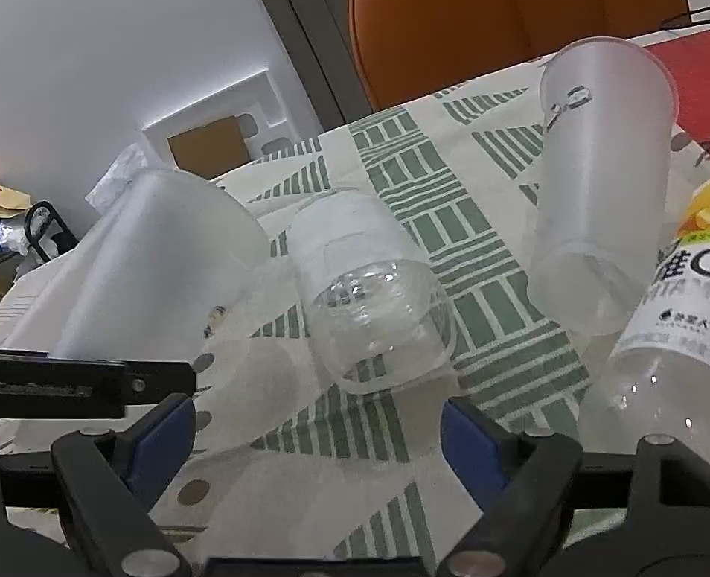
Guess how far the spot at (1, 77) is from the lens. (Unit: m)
roughly 1.464 m

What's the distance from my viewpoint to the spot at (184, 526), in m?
roughly 0.237 m

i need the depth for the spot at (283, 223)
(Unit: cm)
roughly 40.9 cm

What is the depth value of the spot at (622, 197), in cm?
roughly 21.9 cm

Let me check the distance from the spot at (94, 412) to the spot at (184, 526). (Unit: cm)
roughly 9.6 cm

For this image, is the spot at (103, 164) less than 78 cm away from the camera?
nope

